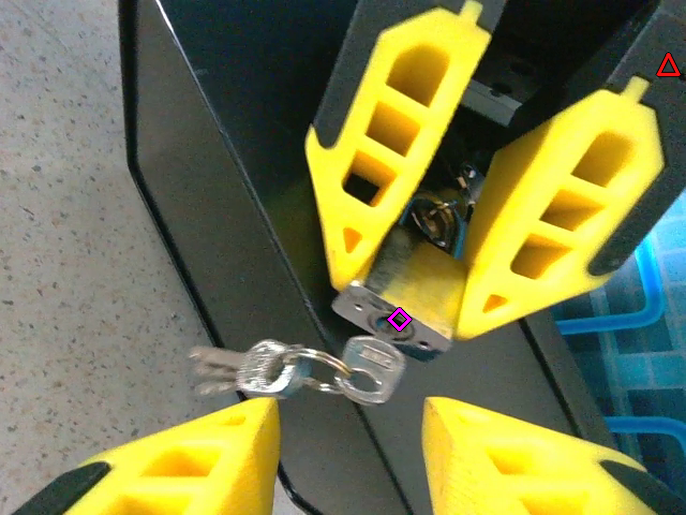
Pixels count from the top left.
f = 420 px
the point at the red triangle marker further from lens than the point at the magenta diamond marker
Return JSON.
{"value": false}
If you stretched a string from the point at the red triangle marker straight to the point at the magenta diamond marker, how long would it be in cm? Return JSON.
{"value_cm": 7.3}
